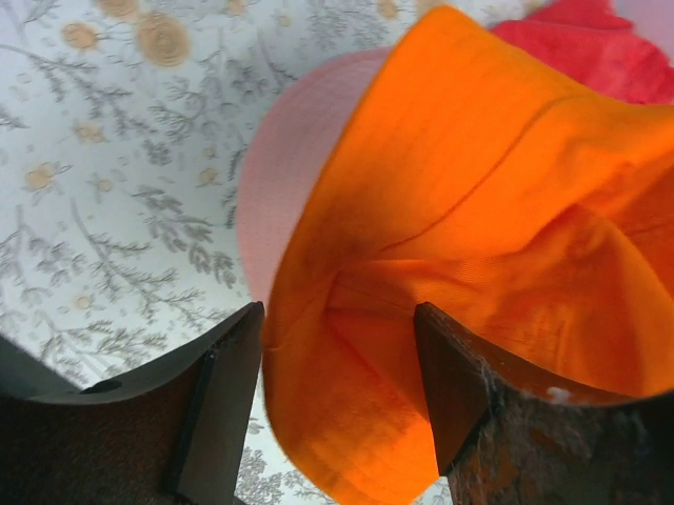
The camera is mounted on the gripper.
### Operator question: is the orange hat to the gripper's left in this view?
nope

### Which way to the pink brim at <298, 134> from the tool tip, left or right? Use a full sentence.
With respect to the fingers, the pink brim at <298, 134> is located on the left.

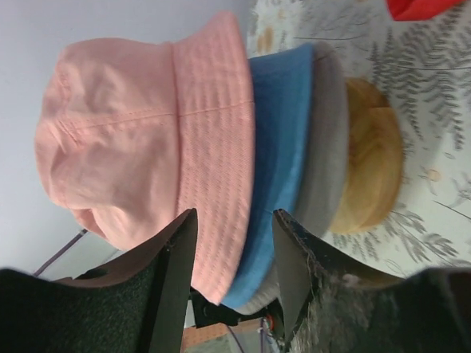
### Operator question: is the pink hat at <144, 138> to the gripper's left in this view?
yep

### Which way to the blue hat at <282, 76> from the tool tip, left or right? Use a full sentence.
With respect to the fingers, the blue hat at <282, 76> is located on the right.

